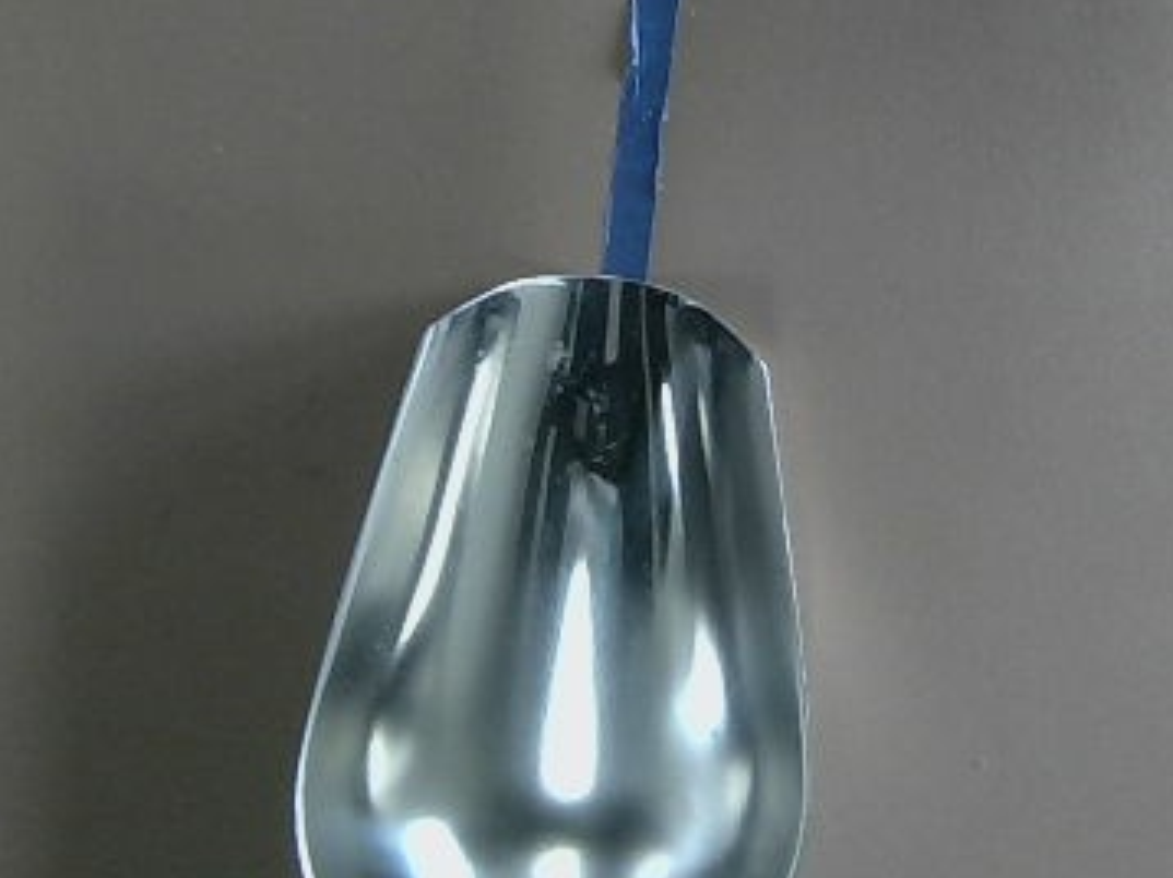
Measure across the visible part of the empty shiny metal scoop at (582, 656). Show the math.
True span ≈ 9.6 cm
Endpoints: (326, 656), (801, 656)
Span in the image = 801 − 326 = 475 px
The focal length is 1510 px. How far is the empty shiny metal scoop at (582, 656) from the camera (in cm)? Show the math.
Distance = focal length × true span / span in the image = 1510 × 9.6 / 475 = 30.5 cm
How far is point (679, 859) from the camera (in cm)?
30.7
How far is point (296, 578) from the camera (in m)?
0.33
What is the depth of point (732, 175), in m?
0.33
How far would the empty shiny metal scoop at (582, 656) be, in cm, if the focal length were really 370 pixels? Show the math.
Distance = focal length × true span / span in the image = 370 × 9.6 / 475 = 7.5 cm
